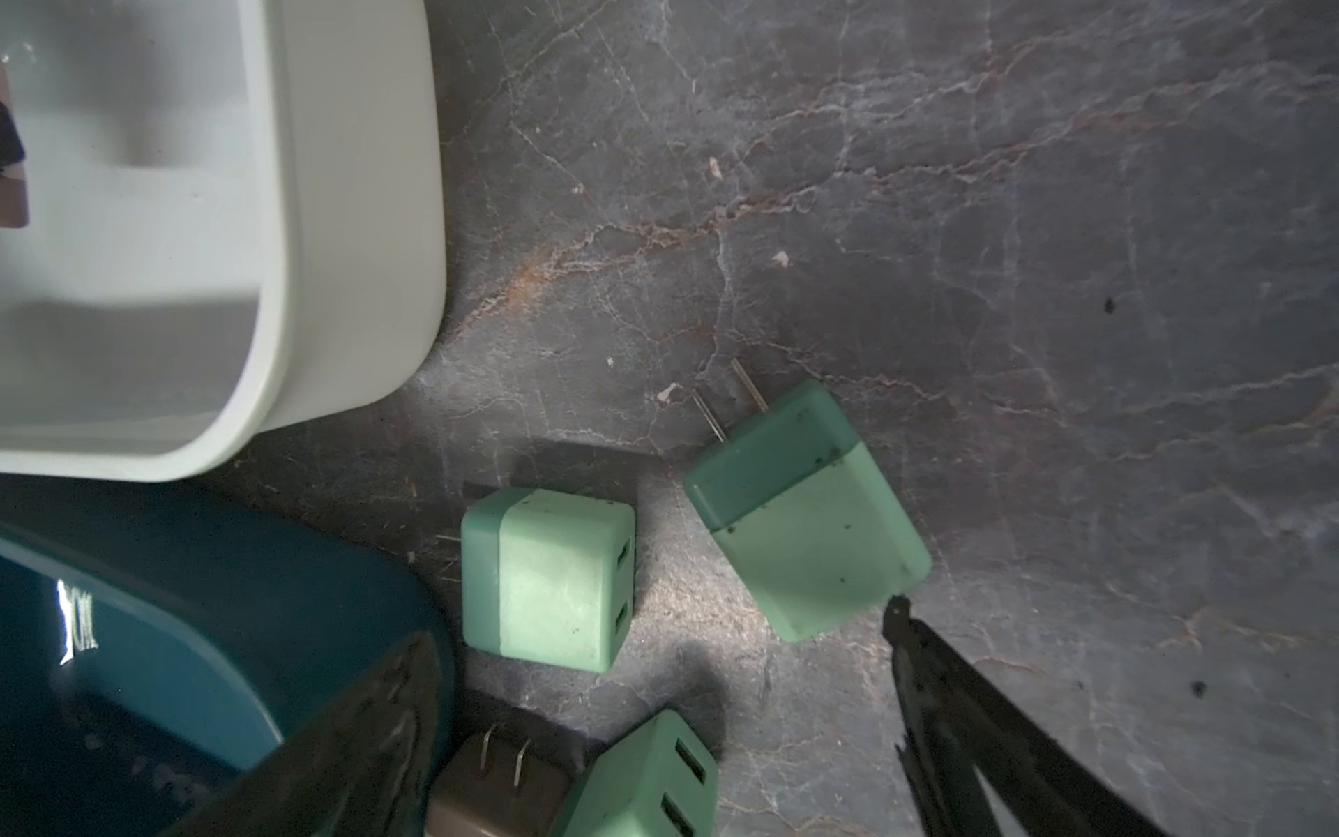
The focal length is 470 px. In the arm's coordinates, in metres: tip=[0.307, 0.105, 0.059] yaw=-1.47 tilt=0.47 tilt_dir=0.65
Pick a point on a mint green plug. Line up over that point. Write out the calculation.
Mint green plug: pixel (644, 792)
Where the gripper would land: (705, 574)
Error right in the picture: about -0.010 m
Error up in the picture: about -0.044 m
Picture right, in the arm's axes = (cos(yaw), sin(yaw)) = (cos(-1.47), sin(-1.47)) = (0.101, -0.995)
Picture up, in the arm's axes = (-sin(yaw), cos(yaw)) = (0.995, 0.101)
Move = error right * picture right + error up * picture up = -0.010 * (0.101, -0.995) + (-0.044) * (0.995, 0.101) = (-0.045, 0.006) m
Goal = tip + move = (0.307, 0.105) + (-0.045, 0.006) = (0.262, 0.111) m
Distance to move = sqrt((-0.045)^2 + 0.006^2) = 0.045 m
Already lined up (within 0.02 m)? 0.045 >= 0.02, so no
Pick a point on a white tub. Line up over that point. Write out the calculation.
White tub: pixel (225, 263)
Where the gripper would land: (705, 574)
Error right in the picture: about -0.185 m
Error up in the picture: about 0.096 m
Picture right, in the arm's axes = (cos(yaw), sin(yaw)) = (cos(-1.47), sin(-1.47)) = (0.101, -0.995)
Picture up, in the arm's axes = (-sin(yaw), cos(yaw)) = (0.995, 0.101)
Move = error right * picture right + error up * picture up = -0.185 * (0.101, -0.995) + 0.096 * (0.995, 0.101) = (0.077, 0.194) m
Goal = tip + move = (0.307, 0.105) + (0.077, 0.194) = (0.384, 0.299) m
Distance to move = sqrt(0.077^2 + 0.194^2) = 0.209 m
Already lined up (within 0.02 m)? 0.209 >= 0.02, so no
